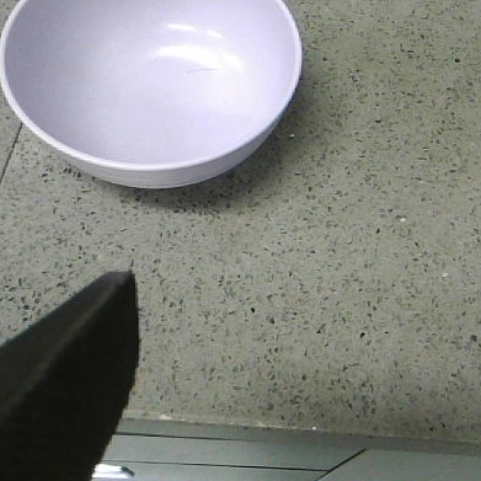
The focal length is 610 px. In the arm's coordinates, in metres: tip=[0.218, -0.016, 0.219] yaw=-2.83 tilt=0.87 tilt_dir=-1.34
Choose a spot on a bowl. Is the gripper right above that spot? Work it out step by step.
Bowl: pixel (148, 62)
Spot straight below the gripper: (276, 415)
Error right in the picture ≈ -0.077 m
Error up in the picture ≈ 0.173 m
Picture right, in the arm's axes = (cos(yaw), sin(yaw)) = (cos(-2.83), sin(-2.83)) = (-0.952, -0.307)
Picture up, in the arm's axes = (-sin(yaw), cos(yaw)) = (0.307, -0.952)
Move = error right × picture right + error up × picture up = -0.077 × (-0.952, -0.307) + 0.173 × (0.307, -0.952) = (0.126, -0.141) m
Target = tip + move = (0.218, -0.016) + (0.126, -0.141) = (0.344, -0.157) m
Distance to move = √(0.126² + (-0.141)²) = 0.189 m
Lined up (within 0.02 m)? 0.189 ≥ 0.02, so no
